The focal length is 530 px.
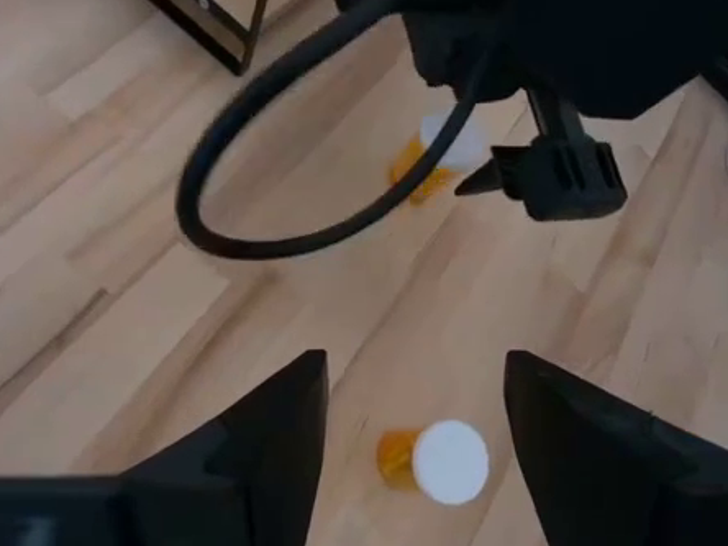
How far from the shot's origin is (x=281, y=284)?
0.35 meters

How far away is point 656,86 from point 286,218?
249mm

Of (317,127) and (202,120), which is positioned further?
(317,127)

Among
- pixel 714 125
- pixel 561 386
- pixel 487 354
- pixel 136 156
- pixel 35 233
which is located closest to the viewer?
pixel 561 386

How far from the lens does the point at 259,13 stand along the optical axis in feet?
1.09

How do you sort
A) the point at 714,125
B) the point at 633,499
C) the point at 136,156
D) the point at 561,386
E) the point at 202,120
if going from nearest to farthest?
the point at 633,499 → the point at 561,386 → the point at 136,156 → the point at 202,120 → the point at 714,125

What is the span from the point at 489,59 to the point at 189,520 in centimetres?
21.8

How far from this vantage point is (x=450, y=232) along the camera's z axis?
0.41 meters

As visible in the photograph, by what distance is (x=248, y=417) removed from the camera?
7.4cm

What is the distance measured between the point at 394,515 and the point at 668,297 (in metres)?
0.33

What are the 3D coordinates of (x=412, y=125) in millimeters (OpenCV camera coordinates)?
(39, -119, 431)

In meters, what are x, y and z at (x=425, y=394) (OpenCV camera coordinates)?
(0.043, 0.085, 0.369)

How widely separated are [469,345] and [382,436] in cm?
9.7

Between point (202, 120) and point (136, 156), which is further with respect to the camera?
point (202, 120)

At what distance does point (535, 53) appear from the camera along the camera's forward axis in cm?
18.2

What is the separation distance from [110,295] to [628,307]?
41.1 centimetres

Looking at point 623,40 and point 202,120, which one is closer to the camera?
point 623,40

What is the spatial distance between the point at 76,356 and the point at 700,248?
1.798 ft

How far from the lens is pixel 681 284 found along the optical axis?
49.5 cm

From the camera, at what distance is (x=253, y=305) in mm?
342

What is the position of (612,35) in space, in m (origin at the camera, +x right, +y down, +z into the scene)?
(0.076, -0.073, 0.162)

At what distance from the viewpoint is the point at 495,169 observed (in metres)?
0.28

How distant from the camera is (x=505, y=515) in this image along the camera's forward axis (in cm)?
36.5
